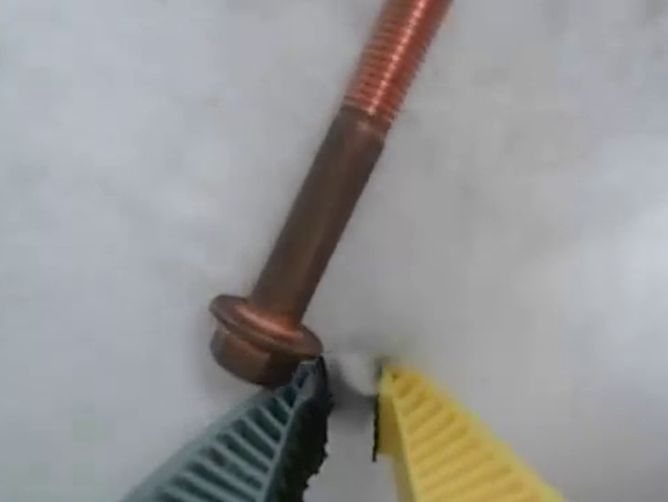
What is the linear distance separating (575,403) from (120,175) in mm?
104

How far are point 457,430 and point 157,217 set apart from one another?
0.227 feet

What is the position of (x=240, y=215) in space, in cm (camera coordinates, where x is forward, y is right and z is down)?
(12.3, -1.8, -0.7)

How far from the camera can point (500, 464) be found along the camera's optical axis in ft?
0.316

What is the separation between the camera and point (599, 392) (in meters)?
0.130

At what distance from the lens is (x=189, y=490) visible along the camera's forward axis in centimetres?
9.4

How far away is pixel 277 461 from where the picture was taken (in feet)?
0.324

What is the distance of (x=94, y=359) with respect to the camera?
12.7 cm

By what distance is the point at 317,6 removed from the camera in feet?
0.386

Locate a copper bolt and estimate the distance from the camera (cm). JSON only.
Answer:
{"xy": [334, 182], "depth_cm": 11.6}

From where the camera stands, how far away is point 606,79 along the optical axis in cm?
12.0

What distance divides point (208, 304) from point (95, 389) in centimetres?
2.9

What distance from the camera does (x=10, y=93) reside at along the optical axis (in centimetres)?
11.9

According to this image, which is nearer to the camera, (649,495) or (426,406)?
(426,406)

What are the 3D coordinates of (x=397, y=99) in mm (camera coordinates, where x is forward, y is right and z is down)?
(115, 12, -28)

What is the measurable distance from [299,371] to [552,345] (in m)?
0.053
